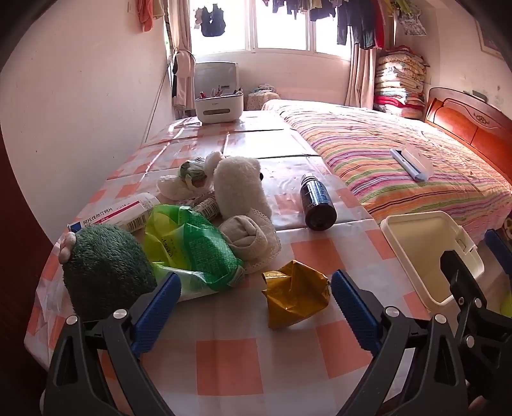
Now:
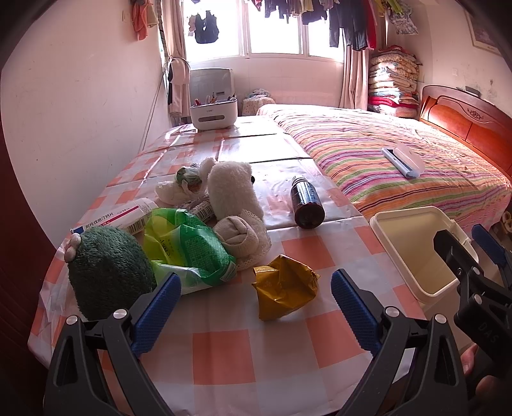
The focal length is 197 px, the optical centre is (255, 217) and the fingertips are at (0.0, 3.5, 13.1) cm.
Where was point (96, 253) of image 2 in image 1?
[93, 255]
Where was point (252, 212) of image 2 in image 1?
[261, 212]
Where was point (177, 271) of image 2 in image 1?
[180, 274]
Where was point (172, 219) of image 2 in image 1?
[175, 217]
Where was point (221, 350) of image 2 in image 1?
[228, 360]
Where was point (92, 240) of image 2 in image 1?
[88, 240]
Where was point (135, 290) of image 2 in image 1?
[136, 295]
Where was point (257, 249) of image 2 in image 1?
[266, 251]
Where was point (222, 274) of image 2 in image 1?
[230, 279]
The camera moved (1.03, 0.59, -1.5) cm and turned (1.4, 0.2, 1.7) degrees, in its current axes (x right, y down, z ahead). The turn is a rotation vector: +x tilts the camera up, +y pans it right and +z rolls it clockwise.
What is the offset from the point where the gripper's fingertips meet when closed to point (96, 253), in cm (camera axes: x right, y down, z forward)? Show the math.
Match in image 1: (93, 255)
Lens distortion: too large to triangulate
Depth by eye ≈ 13.3 cm
Right of the camera ≈ -14.4 cm
Down from the camera ≈ 3.3 cm
Offset = (right, down, depth) − fingertips = (-14.4, 3.3, 13.3) − (0.0, 3.5, 13.1) = (-14.4, -0.2, 0.2) cm
Would closing now pinch that exact spot? no
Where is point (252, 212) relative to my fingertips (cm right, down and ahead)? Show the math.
Match in image 1: (261, 212)
Lens distortion: small
Corrected for the turn = (261, 212) rotated by (-1.4, -0.2, -1.7) degrees = (260, 217)
Disparity in x = 260 − 252 = 8 px, too small to triangulate
Depth by eye ≈ 27.5 cm
Right of the camera = (x − centre x) × depth ÷ focal length = (252 − 255) × 27.5 ÷ 197 = -0.4 cm
Down from the camera = (y − centre y) × depth ÷ focal length = (212 − 217) × 27.5 ÷ 197 = -0.7 cm
Offset = (right, down, depth) − fingertips = (-0.4, -0.7, 27.5) − (0.0, 3.5, 13.1) = (-0.4, -4.2, 14.4) cm
Would closing now pinch that exact spot? no
